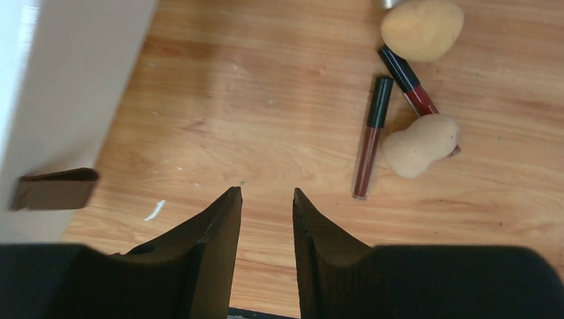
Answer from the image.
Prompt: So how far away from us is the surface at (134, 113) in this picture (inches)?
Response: 10.2 inches

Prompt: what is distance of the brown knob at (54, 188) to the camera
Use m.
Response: 0.143 metres

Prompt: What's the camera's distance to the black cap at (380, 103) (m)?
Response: 0.230 metres

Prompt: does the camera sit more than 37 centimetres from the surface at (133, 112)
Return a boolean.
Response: False

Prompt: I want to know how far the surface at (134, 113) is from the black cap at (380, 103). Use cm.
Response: 20.7 centimetres

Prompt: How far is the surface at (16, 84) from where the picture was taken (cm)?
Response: 10.1 centimetres

